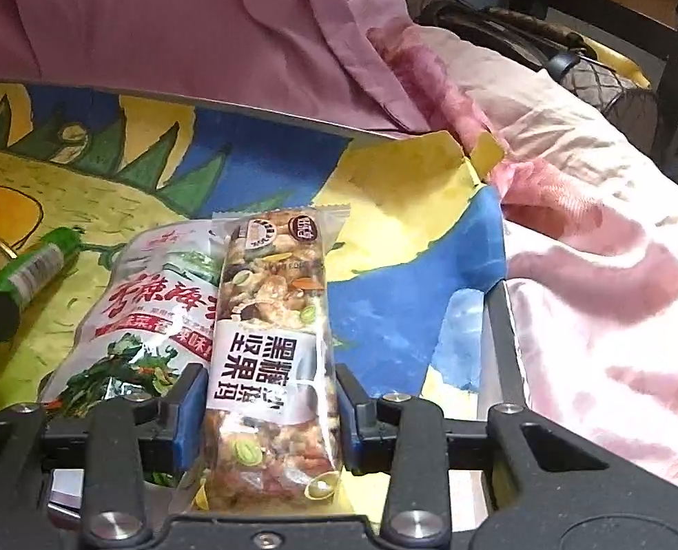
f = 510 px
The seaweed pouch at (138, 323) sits 18.4 centimetres from the camera.
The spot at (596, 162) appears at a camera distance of 34.1 centimetres.
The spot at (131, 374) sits 16.4 centimetres from the camera.
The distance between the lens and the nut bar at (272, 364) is 12.4 centimetres.
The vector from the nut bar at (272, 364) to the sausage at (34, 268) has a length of 14.4 centimetres.
